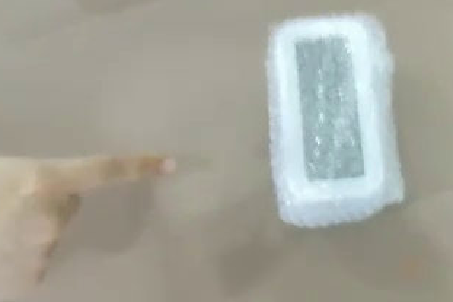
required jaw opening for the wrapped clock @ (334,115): 8.7 cm
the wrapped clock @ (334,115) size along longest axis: 15.3 cm
